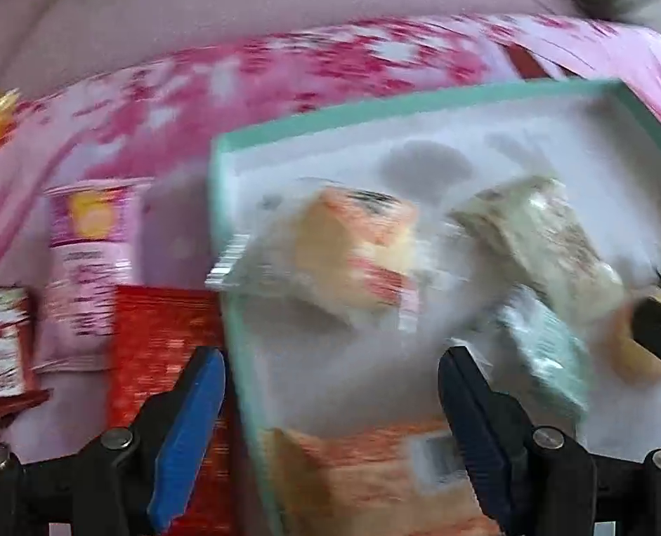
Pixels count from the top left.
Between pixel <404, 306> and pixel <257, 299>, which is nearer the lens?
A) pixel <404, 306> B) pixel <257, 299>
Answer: A
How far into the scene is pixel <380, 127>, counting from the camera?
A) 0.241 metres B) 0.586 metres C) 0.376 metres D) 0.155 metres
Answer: A
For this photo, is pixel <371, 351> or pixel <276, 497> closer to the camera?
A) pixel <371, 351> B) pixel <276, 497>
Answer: B
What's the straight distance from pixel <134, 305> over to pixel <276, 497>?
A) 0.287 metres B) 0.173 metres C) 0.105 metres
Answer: C
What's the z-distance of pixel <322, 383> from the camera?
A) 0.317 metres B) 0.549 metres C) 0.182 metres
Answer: C
